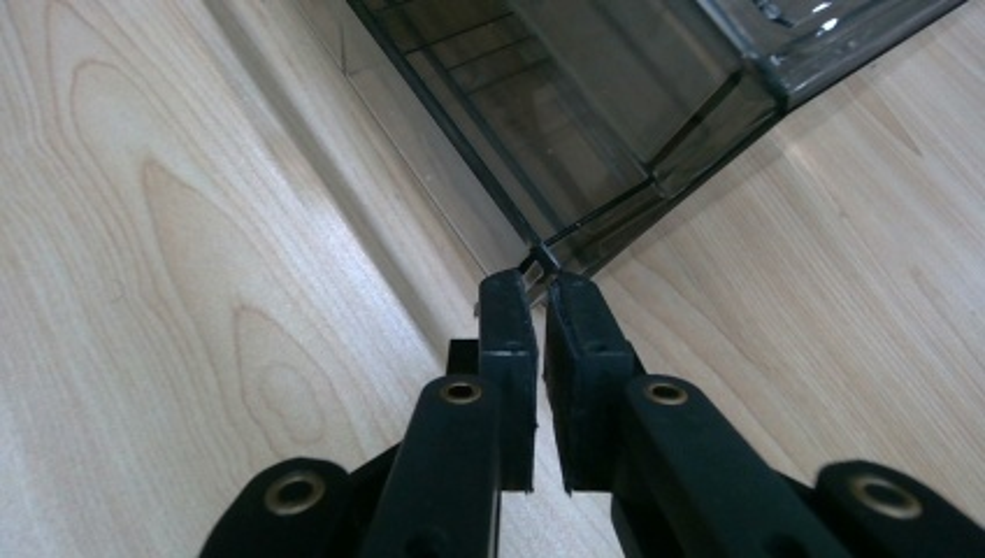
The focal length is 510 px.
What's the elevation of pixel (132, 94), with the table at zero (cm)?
0.0cm
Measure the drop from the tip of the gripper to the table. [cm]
4.9cm
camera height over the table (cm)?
15.3cm
